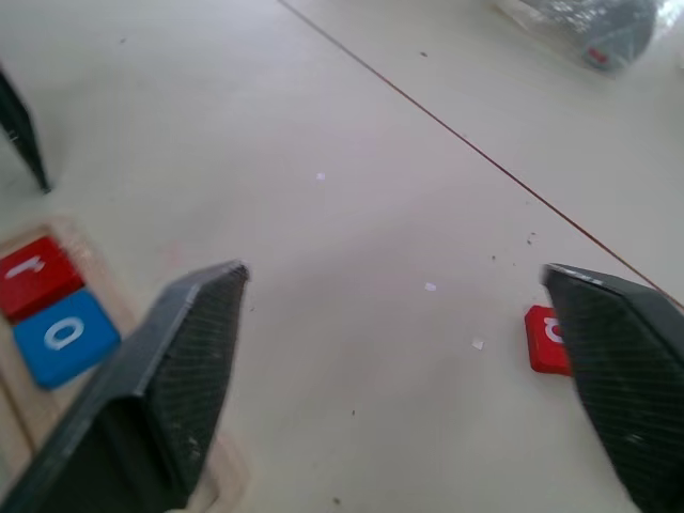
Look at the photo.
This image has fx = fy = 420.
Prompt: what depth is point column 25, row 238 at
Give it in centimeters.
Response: approximately 21.2 centimeters

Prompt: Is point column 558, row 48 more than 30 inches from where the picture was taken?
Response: no

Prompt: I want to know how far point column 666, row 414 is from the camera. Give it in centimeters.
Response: approximately 6.3 centimeters

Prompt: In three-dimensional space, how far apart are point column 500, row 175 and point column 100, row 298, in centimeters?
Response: approximately 22.4 centimeters

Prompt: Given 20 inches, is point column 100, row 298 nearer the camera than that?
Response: yes

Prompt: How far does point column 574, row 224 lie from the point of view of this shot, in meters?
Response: approximately 0.234 meters

